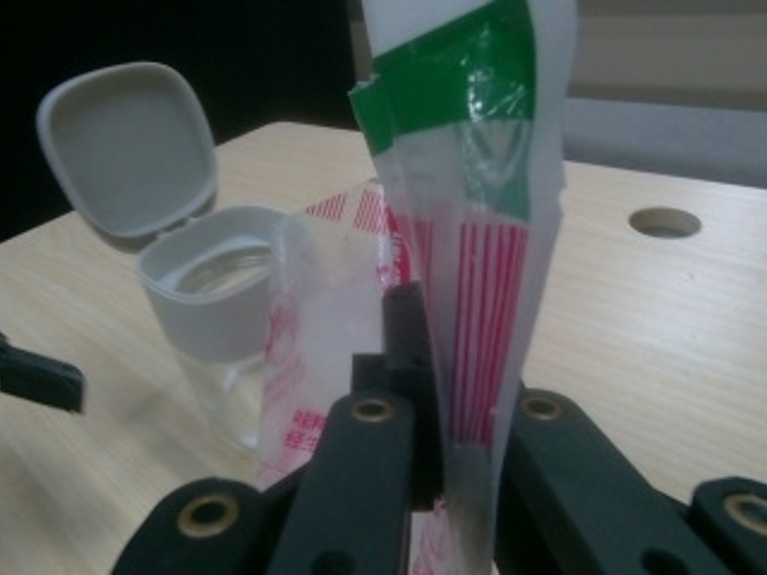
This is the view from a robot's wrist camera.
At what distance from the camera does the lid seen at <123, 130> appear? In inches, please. I'd estimate 9.3 inches.
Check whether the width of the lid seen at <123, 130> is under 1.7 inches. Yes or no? No
